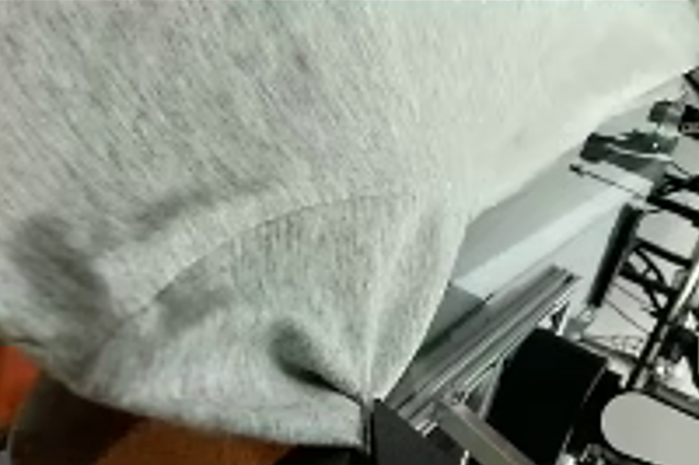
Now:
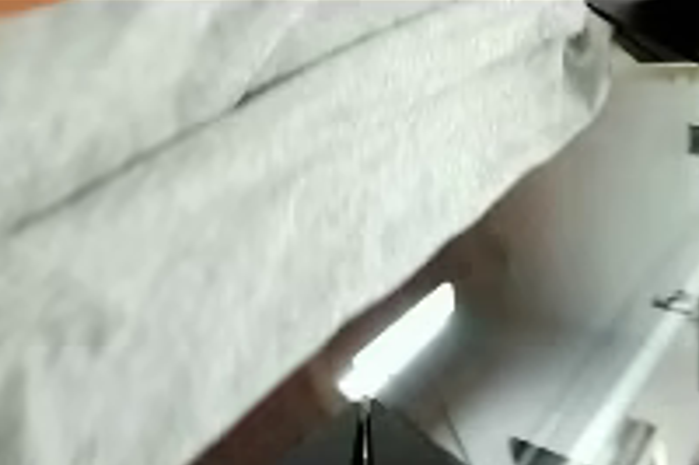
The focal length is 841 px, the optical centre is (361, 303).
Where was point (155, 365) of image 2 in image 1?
out of view
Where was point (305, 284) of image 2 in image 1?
out of view
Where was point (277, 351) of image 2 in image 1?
out of view
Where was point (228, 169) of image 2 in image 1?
out of view
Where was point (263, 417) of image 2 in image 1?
out of view
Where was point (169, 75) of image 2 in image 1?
out of view
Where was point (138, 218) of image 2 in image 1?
out of view
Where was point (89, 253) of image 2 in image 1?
out of view
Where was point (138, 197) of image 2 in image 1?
out of view
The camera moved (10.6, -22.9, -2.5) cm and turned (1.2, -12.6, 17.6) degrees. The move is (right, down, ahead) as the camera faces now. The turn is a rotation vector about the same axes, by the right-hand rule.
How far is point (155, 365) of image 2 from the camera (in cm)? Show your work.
Same point in image 1: out of view, so can't triangulate
Depth ≈ 29.5 cm
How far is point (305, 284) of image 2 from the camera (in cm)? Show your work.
Same point in image 1: out of view, so can't triangulate
Depth ≈ 35.7 cm
